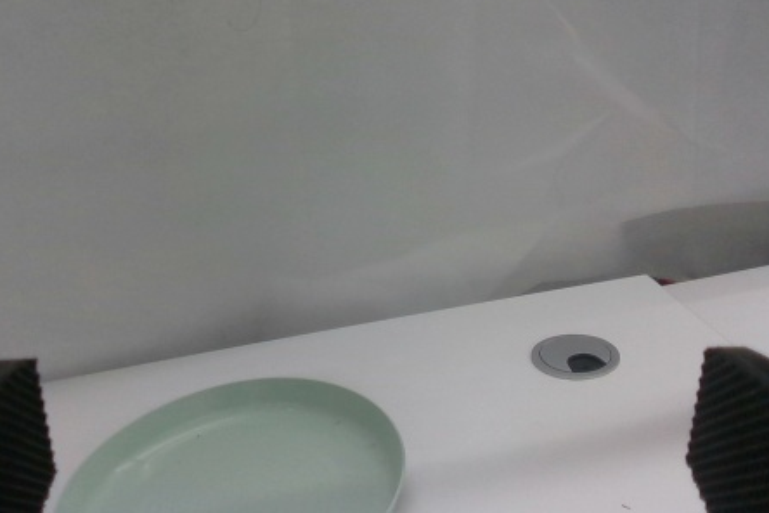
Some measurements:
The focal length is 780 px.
Robot: what's my move to the green bowl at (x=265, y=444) in my own frame, on all axes?
A. right 53 millimetres, up 225 millimetres and forward 291 millimetres
B. right 53 millimetres, down 225 millimetres and forward 291 millimetres
C. left 53 millimetres, down 225 millimetres and forward 291 millimetres
D. left 53 millimetres, up 225 millimetres and forward 291 millimetres
=> C.
